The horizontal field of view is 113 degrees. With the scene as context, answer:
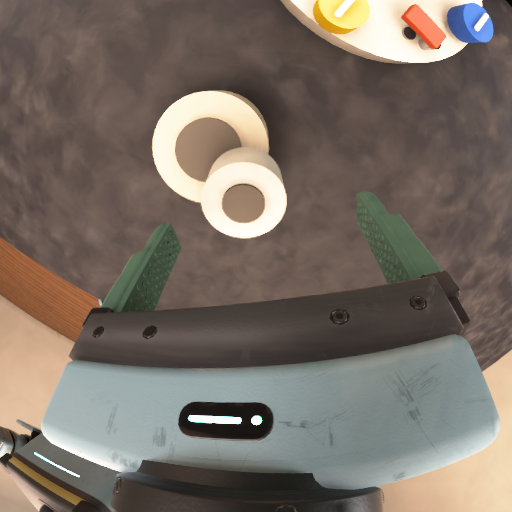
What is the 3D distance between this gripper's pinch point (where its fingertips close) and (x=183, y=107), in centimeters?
11.2

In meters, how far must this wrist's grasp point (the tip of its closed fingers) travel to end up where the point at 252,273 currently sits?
0.181

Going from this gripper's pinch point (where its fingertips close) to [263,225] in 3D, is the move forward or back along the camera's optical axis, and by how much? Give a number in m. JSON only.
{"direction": "forward", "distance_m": 0.040}

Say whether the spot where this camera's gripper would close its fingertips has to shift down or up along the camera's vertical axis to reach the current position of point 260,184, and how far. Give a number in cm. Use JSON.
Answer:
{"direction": "up", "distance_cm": 2.7}

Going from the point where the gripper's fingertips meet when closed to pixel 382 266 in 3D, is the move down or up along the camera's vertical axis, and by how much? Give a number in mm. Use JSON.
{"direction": "down", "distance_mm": 25}

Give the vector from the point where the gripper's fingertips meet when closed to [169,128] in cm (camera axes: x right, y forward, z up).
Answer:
(-7.3, 3.0, 8.0)

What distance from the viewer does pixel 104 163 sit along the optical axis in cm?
24.1

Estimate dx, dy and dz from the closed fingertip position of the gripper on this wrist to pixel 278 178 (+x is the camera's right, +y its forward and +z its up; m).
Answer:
(0.011, 0.016, 0.031)

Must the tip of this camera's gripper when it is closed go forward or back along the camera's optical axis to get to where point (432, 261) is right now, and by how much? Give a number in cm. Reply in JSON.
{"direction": "back", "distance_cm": 7.0}

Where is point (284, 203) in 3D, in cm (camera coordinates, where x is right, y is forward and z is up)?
(2.0, 17.9, 3.7)

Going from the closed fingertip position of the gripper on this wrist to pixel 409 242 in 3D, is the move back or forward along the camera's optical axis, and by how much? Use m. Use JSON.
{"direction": "back", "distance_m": 0.059}

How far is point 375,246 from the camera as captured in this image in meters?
0.117

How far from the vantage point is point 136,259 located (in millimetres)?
125

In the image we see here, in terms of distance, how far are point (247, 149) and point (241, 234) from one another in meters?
0.065

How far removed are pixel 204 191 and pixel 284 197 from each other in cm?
5.5

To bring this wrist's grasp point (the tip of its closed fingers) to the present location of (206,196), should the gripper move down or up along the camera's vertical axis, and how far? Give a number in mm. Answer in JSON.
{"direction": "up", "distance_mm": 21}

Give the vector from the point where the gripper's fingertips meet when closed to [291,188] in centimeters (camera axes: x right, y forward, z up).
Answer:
(3.2, 10.6, 4.8)

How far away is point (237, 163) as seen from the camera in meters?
0.160

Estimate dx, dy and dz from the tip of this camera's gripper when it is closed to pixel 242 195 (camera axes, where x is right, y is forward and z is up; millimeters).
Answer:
(-13, 21, 20)

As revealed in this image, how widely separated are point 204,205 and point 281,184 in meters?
0.056
